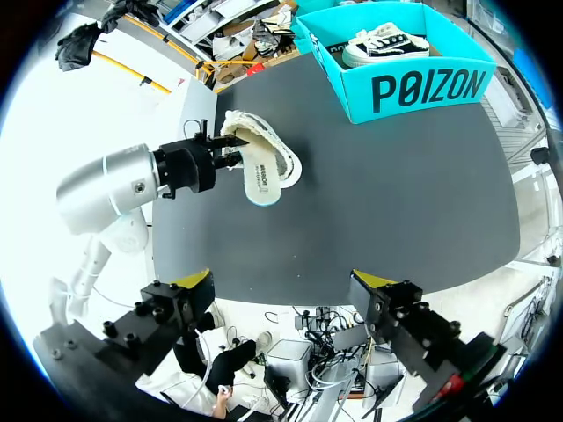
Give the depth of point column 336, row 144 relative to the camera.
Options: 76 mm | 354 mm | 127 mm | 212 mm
354 mm

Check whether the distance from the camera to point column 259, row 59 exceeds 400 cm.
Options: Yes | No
No

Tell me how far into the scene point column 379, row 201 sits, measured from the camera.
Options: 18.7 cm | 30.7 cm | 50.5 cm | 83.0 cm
30.7 cm

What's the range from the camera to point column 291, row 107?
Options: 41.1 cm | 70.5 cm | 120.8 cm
41.1 cm

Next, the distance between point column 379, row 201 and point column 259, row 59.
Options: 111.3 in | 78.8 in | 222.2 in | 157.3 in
78.8 in

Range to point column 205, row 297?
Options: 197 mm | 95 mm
95 mm

